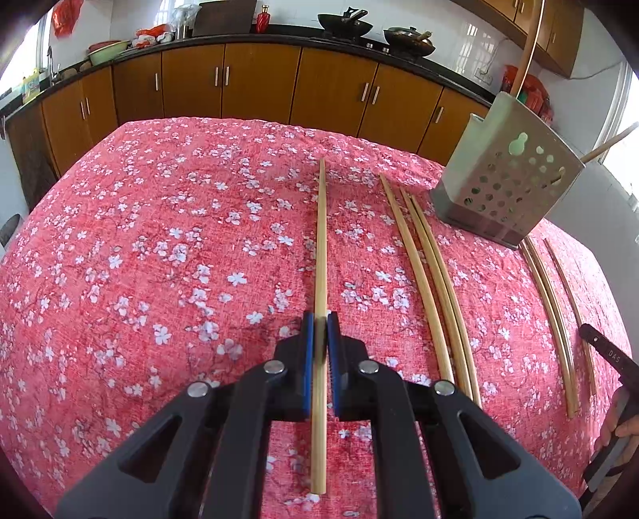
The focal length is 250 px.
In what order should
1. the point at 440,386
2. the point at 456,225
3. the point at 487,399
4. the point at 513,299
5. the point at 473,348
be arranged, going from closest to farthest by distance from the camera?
the point at 440,386
the point at 487,399
the point at 473,348
the point at 513,299
the point at 456,225

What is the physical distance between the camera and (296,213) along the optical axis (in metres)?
0.184

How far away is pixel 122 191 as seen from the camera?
16.4 cm

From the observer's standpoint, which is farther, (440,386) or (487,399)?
(487,399)

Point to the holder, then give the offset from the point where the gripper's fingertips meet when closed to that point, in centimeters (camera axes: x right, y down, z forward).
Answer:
(507, 179), offset (17.7, -11.0, 3.9)

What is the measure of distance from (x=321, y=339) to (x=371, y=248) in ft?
0.272

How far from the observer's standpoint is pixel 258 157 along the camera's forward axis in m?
0.224

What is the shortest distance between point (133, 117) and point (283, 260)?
1.653 m

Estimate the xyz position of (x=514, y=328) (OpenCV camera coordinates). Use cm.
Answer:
(16.6, 5.8, 15.3)

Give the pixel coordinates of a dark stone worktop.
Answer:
(279, 38)

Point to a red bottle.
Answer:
(263,17)

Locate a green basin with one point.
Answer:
(104,52)

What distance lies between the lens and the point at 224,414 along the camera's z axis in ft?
0.209

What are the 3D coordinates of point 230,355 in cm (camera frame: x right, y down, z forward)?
(-4.4, 4.7, 11.0)

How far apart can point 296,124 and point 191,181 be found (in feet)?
3.914

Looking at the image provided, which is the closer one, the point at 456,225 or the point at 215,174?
the point at 215,174

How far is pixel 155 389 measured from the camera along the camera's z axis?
0.088 meters

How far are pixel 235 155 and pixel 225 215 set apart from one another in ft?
0.300

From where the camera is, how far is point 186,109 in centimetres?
103.3

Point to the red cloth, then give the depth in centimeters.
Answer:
[159,260], 13.3 centimeters

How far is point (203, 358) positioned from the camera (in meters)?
0.106

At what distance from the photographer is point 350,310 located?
14.1 cm
